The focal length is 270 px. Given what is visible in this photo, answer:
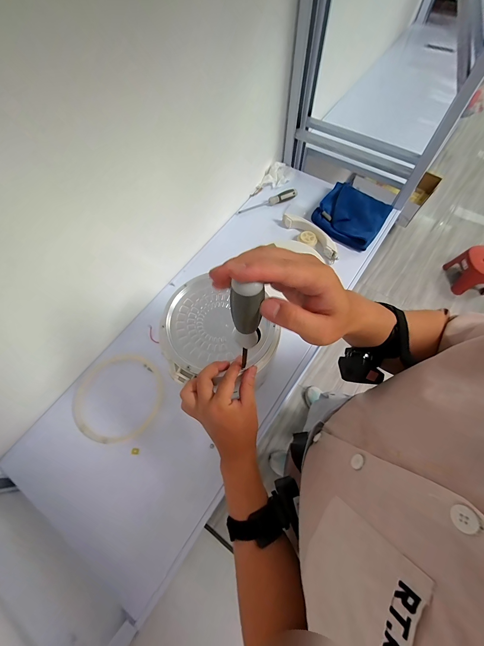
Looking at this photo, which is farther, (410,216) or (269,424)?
(410,216)

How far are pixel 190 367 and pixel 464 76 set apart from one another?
2.580ft

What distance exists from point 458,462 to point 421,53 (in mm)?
1955

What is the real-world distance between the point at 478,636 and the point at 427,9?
2.45 metres

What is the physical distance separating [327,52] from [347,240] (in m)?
1.41

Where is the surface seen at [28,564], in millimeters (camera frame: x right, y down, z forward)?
(-340, 386, 429)

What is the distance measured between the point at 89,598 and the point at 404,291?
7.037 ft

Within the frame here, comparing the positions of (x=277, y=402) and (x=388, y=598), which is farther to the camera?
(x=277, y=402)

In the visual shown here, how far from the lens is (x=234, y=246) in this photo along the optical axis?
0.83m

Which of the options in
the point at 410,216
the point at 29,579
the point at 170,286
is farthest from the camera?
the point at 410,216

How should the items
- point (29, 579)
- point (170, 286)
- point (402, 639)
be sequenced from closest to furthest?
point (402, 639) < point (29, 579) < point (170, 286)

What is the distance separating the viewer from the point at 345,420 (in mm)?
367

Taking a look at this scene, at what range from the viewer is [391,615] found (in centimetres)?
17.2

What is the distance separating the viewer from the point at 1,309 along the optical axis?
1.819 feet

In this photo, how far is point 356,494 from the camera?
0.25 m

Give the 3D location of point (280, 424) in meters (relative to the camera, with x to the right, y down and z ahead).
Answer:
(0.210, 0.548, 1.452)

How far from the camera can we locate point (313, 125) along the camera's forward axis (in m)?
0.84

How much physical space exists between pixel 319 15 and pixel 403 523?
96.4cm

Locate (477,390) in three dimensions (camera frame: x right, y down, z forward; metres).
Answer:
(0.201, 0.057, 0.229)

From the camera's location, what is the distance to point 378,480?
0.24 metres

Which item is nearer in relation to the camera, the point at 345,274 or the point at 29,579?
the point at 29,579

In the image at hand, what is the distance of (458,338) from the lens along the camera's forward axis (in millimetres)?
330

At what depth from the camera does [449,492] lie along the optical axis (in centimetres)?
18.1
